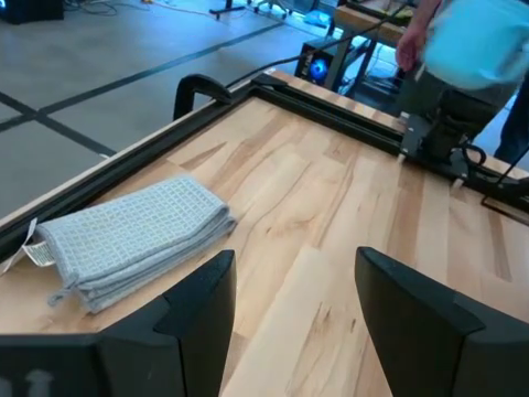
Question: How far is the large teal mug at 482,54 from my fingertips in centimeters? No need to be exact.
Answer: approx. 43 cm

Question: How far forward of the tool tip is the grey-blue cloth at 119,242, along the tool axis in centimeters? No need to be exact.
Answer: approx. 21 cm

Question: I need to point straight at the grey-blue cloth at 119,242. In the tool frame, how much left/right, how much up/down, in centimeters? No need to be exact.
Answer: 15 cm left and 10 cm down

